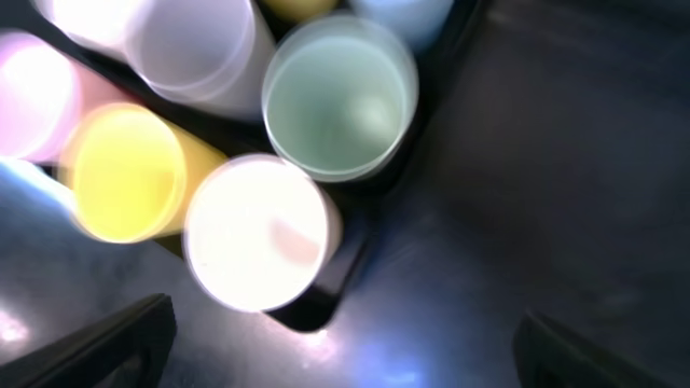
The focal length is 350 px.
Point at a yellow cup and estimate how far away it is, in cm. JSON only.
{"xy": [137, 165], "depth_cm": 24.1}
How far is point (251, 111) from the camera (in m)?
0.252
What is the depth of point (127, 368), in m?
0.078
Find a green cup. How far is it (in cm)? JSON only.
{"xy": [341, 84], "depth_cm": 22.2}
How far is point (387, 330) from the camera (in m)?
0.259
